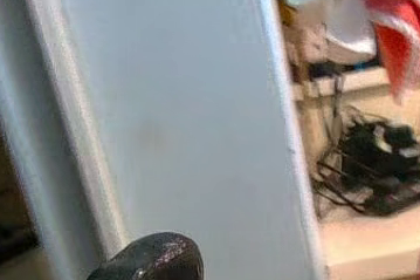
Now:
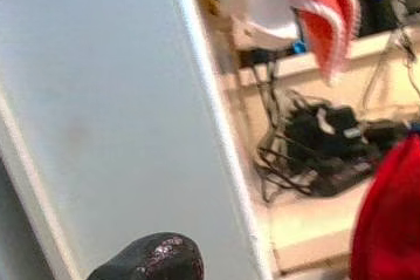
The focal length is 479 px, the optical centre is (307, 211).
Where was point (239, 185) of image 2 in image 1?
[303, 197]
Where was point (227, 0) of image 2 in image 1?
[305, 12]
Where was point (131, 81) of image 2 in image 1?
[207, 86]
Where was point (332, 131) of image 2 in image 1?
[389, 150]
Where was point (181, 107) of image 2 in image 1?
[255, 116]
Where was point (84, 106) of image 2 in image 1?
[159, 108]
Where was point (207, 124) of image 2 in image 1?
[279, 135]
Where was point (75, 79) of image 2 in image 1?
[153, 81]
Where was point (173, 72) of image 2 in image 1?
[250, 79]
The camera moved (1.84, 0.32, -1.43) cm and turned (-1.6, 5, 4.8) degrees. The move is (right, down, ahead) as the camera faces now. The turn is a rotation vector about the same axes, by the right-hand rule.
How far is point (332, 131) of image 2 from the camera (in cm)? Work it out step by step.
Same point in image 1: (389, 150)
Lens distortion: small
Without the rotation = (389, 150) rotated by (1.6, -5, -4.8) degrees = (341, 132)
Shift in x = 341 − 332 = 9 px, too small to triangulate
Depth ≈ 99.9 cm
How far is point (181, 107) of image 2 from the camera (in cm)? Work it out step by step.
Same point in image 1: (255, 116)
Lens distortion: small
Without the rotation = (255, 116) rotated by (1.6, -5, -4.8) degrees = (203, 107)
Shift in x = 203 − 181 = 22 px
Pixels from centre = 203 − 307 = -104 px
Depth = (focal length × move right − pixels from centre × move ahead) ÷ shift = (479 × 1.84 − (-104) × (-1.43)) ÷ 22 = (881.36 − 148.72) ÷ 22 = 732.64 ÷ 22 = 33.3 cm
